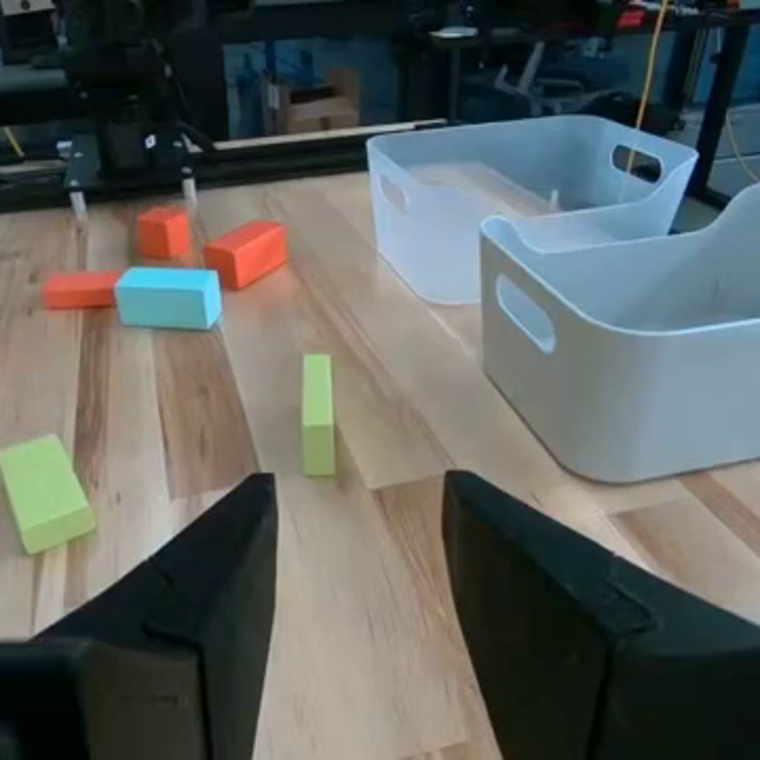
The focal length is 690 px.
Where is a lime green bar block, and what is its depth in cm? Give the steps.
Position in the image: (53, 516)
Edges: (12, 503), (76, 481)
Span in the image = √((76 - 12)² + (503 - 481)²) = 68 px
Real span ≈ 2.8 cm
Distance = focal length × real span / span in the image = 690 × 2.8 / 68 = 28.4 cm
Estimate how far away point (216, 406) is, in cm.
37.4
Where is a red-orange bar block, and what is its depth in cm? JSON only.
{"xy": [72, 288], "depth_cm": 47.6}
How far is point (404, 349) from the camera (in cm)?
41.6
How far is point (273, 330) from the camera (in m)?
0.44
